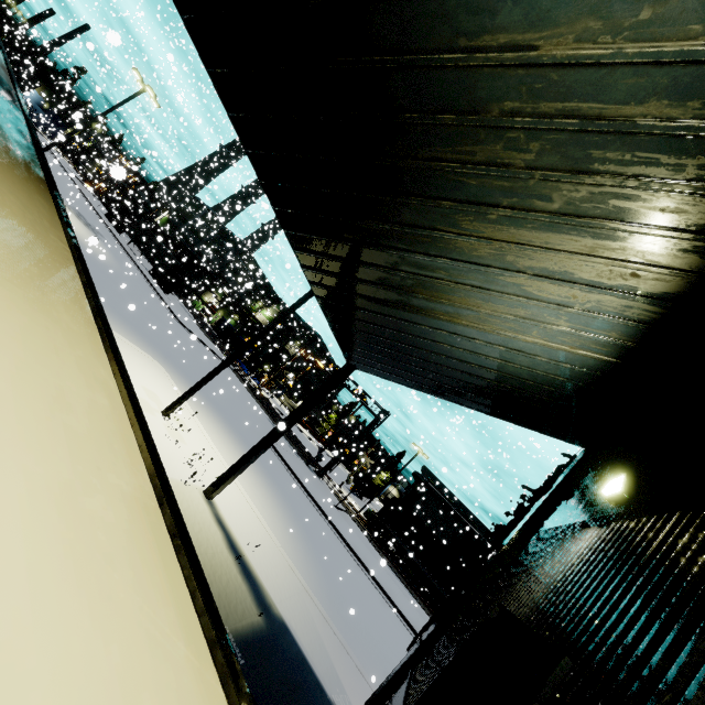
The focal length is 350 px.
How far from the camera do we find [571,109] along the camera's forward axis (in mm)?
2898

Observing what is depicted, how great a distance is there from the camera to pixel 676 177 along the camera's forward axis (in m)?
2.98

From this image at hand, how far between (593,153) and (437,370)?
551cm

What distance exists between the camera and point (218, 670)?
0.82m

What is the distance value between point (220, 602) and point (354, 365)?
20.3 feet

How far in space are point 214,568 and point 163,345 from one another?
16264 millimetres

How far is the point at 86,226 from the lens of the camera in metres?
29.9

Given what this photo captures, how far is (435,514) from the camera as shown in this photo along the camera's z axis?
50.4 m

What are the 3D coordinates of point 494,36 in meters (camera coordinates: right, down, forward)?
(1.09, -2.44, 2.72)

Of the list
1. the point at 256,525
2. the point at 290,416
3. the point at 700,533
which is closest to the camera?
the point at 700,533

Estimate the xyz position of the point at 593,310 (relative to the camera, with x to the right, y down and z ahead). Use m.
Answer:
(3.14, -0.55, 4.59)

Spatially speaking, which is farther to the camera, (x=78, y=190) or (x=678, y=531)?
(x=78, y=190)

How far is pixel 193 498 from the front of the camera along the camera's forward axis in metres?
8.64

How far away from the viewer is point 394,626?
16891 millimetres

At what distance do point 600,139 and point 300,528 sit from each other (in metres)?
16.6

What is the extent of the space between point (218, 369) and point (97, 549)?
11461 mm

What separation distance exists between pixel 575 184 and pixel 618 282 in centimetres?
142

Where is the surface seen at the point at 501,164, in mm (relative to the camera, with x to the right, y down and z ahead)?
(1493, -1878, 3525)

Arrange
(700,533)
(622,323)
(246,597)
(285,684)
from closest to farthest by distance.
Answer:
(700,533)
(622,323)
(285,684)
(246,597)

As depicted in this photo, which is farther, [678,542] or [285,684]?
[285,684]

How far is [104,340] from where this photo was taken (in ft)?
4.72

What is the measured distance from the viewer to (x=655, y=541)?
259 centimetres

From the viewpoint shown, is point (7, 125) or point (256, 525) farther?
point (256, 525)
